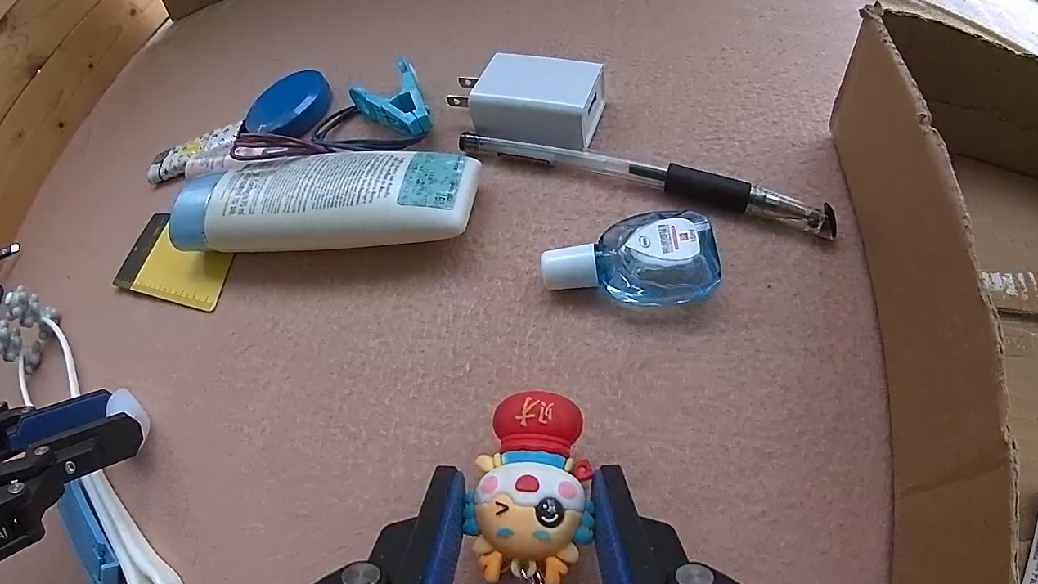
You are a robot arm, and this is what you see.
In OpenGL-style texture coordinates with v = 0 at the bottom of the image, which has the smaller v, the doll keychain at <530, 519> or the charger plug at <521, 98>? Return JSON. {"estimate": "the doll keychain"}
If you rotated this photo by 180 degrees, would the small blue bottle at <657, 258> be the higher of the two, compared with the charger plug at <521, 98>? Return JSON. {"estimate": "yes"}
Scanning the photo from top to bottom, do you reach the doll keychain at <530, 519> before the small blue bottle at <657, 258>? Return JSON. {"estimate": "no"}
